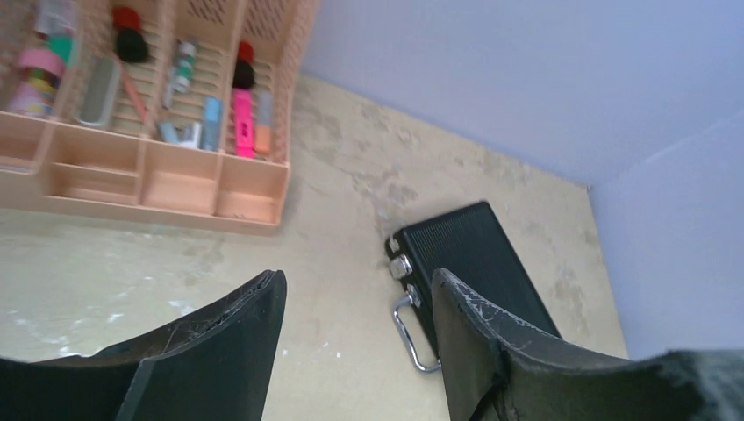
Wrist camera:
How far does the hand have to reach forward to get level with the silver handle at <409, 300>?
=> 7.8 inches
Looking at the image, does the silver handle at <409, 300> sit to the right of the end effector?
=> yes
